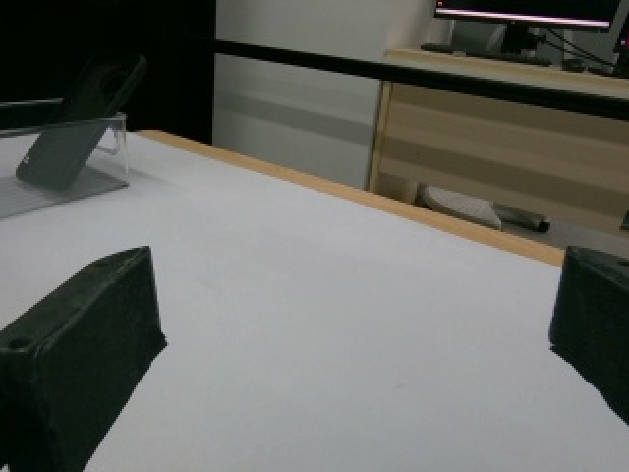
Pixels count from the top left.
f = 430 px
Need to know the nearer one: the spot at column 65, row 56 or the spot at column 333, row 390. the spot at column 333, row 390
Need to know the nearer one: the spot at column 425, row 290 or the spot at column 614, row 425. the spot at column 614, row 425
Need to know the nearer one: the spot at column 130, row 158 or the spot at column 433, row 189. the spot at column 130, row 158
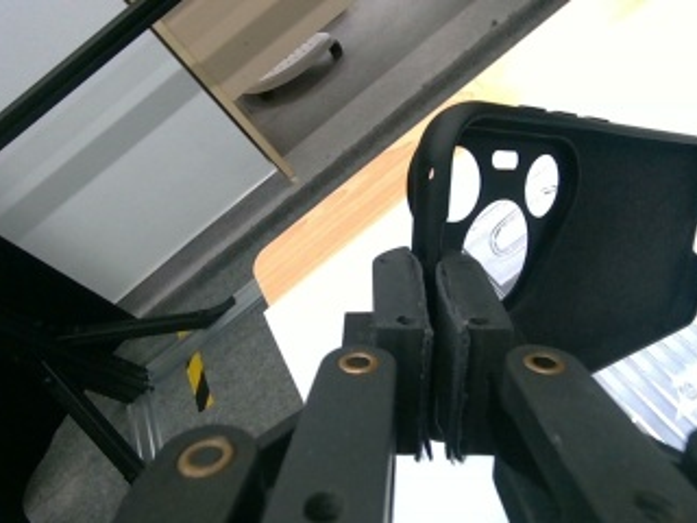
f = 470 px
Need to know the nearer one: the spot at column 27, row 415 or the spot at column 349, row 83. the spot at column 27, row 415
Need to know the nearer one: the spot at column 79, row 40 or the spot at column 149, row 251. the spot at column 79, row 40
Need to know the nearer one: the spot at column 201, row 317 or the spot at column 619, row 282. the spot at column 619, row 282
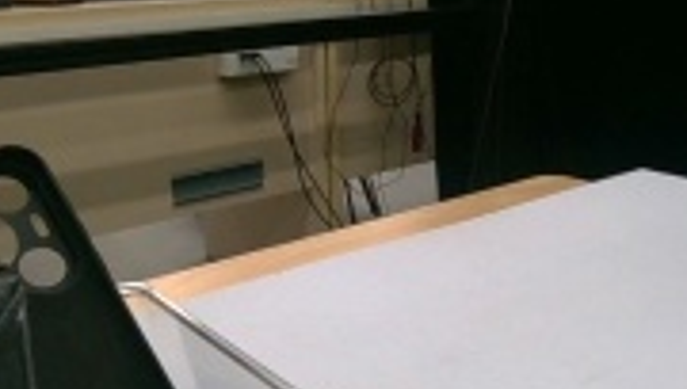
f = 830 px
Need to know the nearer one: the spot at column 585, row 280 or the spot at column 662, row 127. the spot at column 585, row 280
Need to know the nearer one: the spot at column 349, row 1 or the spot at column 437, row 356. the spot at column 437, row 356
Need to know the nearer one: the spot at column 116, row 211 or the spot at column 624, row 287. the spot at column 624, row 287
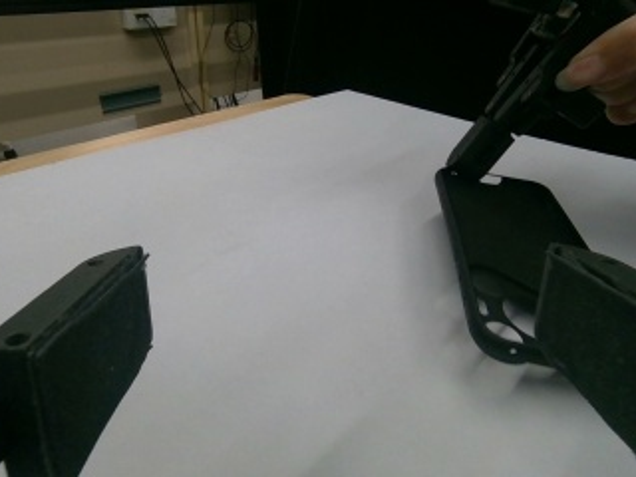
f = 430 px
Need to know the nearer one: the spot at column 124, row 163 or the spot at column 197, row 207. the spot at column 197, row 207
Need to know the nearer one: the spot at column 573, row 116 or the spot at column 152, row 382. the spot at column 152, row 382
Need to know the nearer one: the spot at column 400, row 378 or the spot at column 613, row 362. the spot at column 613, row 362
